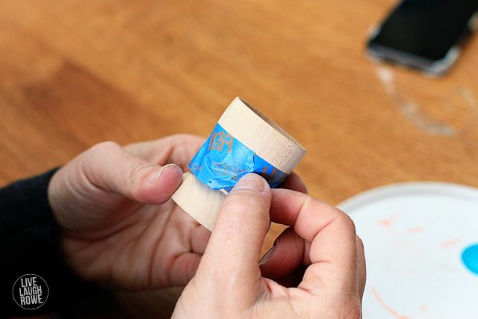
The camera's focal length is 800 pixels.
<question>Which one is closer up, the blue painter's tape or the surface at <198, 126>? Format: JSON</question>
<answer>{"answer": "blue painter's tape"}</answer>
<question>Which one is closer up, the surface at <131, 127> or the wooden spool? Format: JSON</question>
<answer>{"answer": "wooden spool"}</answer>
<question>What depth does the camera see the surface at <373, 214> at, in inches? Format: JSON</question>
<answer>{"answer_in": 19.0}</answer>
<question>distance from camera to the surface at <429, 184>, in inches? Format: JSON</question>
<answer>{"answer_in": 19.4}</answer>
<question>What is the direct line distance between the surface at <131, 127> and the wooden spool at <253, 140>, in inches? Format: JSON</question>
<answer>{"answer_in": 8.0}</answer>
